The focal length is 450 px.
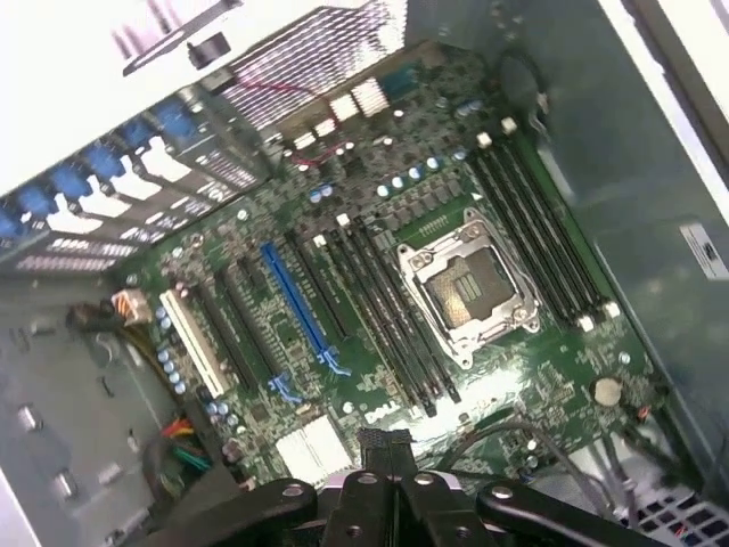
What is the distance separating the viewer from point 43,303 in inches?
10.70

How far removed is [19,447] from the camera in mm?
213

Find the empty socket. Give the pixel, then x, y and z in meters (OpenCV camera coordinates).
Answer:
(467, 285), at (0.076, 0.005, 0.329)

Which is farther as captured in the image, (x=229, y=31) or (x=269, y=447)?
(x=269, y=447)

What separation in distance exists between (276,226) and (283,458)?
0.576ft

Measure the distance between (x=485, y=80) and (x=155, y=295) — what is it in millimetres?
297

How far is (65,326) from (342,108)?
0.751 feet

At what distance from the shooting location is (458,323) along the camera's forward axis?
0.328 metres

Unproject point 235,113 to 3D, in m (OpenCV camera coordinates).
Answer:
(-0.076, -0.098, 0.264)

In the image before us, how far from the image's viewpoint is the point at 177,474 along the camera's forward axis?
297mm

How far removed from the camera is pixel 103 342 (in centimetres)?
29.7

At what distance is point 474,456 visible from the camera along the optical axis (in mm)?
328

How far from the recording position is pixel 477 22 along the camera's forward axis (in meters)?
0.252

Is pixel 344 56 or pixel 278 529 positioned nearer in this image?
pixel 278 529

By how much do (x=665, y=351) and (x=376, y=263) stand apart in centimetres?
20.7

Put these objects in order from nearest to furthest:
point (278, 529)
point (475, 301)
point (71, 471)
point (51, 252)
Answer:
point (278, 529) → point (71, 471) → point (51, 252) → point (475, 301)

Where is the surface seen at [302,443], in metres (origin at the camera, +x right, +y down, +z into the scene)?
(-0.045, 0.122, 0.330)

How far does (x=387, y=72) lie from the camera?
0.313m
